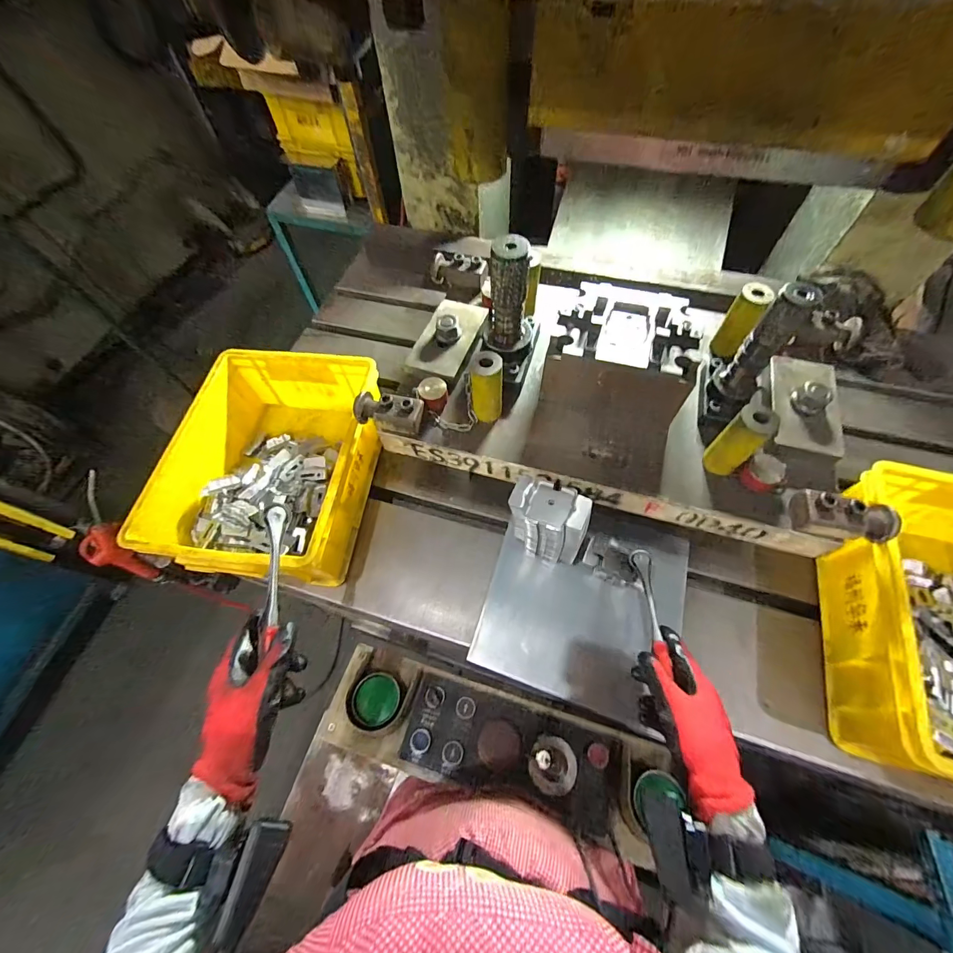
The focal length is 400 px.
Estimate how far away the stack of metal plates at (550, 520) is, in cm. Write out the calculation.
Edge pixels: (508, 504), (587, 530)
Real span ≈ 11.0 cm
Span in the image = √((587 - 508)² + (530 - 504)²) = 83 px
Distance from the camera = focal length × real span / span in the image = 400 × 11.0 / 83 = 53.0 cm
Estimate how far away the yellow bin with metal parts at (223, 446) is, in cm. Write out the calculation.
Edge pixels: (123, 520), (363, 519)
Real span ≈ 37.0 cm
Span in the image = √((363 - 123)² + (520 - 519)²) = 240 px
Distance from the camera = focal length × real span / span in the image = 400 × 37.0 / 240 = 61.7 cm
